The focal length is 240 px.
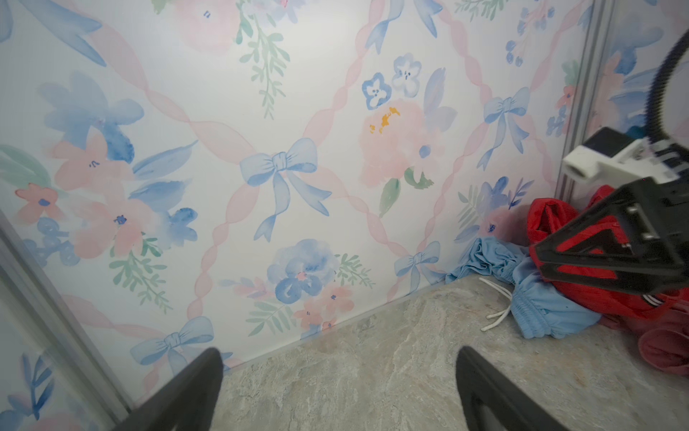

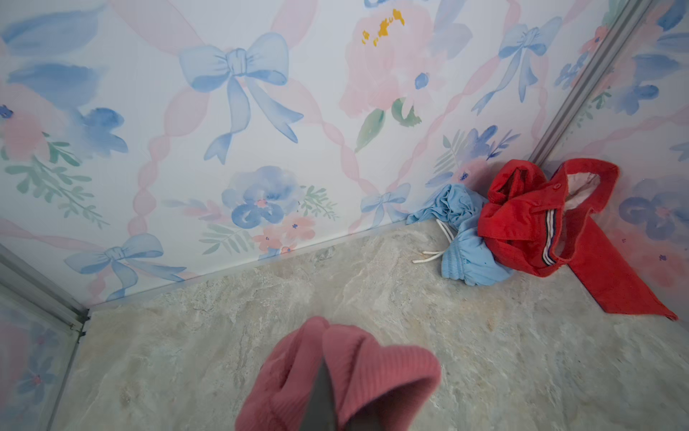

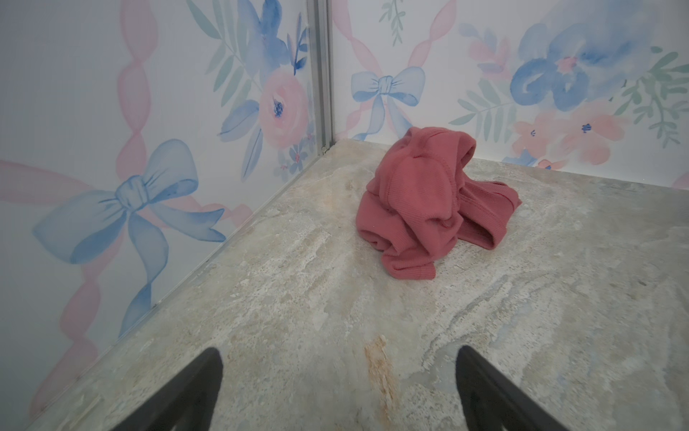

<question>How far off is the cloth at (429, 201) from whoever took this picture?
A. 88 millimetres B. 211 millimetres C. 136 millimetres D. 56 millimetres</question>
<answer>B. 211 millimetres</answer>
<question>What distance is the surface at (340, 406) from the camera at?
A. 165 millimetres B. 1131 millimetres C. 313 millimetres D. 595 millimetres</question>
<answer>A. 165 millimetres</answer>
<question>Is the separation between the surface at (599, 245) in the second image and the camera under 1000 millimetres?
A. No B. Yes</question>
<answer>B. Yes</answer>
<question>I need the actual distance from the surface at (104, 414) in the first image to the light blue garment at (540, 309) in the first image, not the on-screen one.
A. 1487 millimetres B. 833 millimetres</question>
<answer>B. 833 millimetres</answer>
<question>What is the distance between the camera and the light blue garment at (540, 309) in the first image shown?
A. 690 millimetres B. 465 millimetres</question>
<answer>B. 465 millimetres</answer>
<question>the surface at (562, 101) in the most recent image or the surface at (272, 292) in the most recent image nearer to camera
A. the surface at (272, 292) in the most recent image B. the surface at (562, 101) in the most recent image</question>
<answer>A. the surface at (272, 292) in the most recent image</answer>
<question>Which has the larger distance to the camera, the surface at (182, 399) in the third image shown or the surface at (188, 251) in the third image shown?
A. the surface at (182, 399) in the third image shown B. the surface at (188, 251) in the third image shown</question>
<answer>B. the surface at (188, 251) in the third image shown</answer>
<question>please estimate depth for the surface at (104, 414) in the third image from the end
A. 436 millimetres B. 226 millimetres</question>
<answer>A. 436 millimetres</answer>
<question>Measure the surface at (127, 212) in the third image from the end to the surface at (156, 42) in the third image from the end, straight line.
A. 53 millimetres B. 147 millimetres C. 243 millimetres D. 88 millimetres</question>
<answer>C. 243 millimetres</answer>
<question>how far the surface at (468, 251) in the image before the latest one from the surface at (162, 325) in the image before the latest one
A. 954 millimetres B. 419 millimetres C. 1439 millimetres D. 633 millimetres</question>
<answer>D. 633 millimetres</answer>
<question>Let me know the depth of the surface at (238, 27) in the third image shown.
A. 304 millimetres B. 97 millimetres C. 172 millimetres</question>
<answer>A. 304 millimetres</answer>
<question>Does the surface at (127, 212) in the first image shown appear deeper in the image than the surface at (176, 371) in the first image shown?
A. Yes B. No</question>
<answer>B. No</answer>
